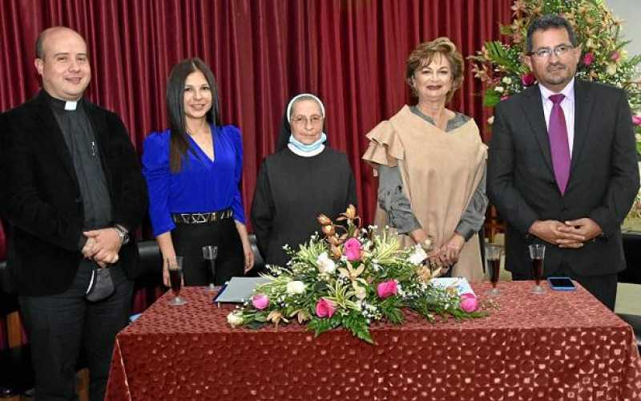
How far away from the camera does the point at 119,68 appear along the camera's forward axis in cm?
373

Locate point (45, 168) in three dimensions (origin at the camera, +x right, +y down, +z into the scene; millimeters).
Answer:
(-1071, -123, 2518)

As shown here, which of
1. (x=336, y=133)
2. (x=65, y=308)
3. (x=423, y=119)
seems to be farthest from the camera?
(x=336, y=133)

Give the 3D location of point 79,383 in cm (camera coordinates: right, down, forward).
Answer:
(-128, 97, 343)

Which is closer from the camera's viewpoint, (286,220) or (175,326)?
(175,326)

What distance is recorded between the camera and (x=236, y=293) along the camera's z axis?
88.2 inches

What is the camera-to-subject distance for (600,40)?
4.04 metres

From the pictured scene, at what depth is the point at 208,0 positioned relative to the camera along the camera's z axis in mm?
4059

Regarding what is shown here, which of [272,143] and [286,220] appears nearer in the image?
[286,220]

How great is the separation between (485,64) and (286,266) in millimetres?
2963

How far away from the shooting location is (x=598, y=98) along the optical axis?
8.95 feet

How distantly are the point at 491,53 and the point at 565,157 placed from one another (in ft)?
5.98

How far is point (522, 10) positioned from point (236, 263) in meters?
3.11

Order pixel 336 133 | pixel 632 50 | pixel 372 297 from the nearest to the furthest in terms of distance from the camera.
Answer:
pixel 372 297 < pixel 336 133 < pixel 632 50

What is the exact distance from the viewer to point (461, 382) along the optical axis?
1.91m

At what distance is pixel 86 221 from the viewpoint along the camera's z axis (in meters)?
2.60

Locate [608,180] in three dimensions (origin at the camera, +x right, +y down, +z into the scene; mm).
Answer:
(1209, -86, 2717)

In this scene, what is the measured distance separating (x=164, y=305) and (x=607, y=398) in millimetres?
1431

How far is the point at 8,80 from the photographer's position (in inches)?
135

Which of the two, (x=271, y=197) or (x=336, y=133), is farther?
(x=336, y=133)

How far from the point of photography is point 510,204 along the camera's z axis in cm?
271

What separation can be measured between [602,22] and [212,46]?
8.01 ft

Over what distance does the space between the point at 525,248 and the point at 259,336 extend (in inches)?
54.7
